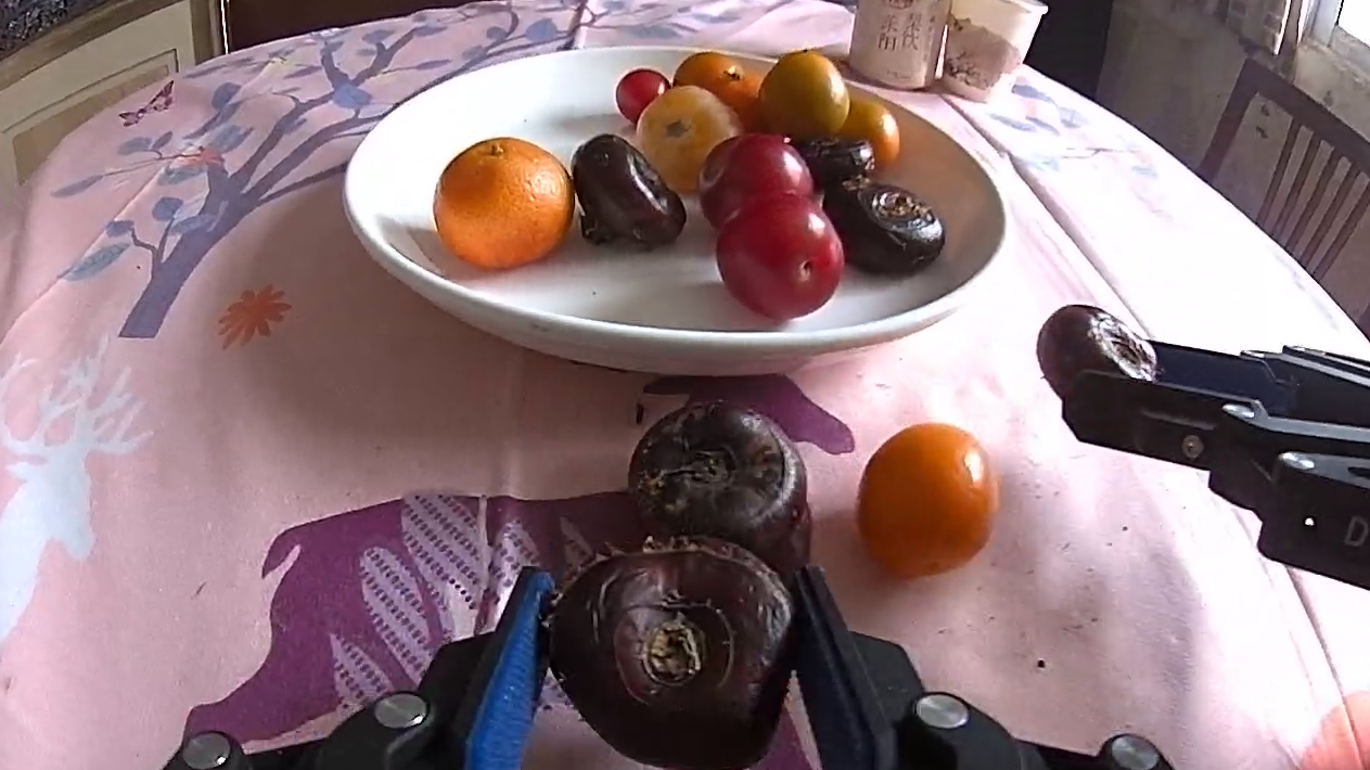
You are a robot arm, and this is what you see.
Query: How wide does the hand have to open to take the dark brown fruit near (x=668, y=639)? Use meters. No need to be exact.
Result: 0.04 meters
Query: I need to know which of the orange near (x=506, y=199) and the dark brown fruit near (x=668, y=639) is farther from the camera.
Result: the orange
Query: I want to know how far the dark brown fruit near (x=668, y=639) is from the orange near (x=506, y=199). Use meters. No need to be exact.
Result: 0.15 meters
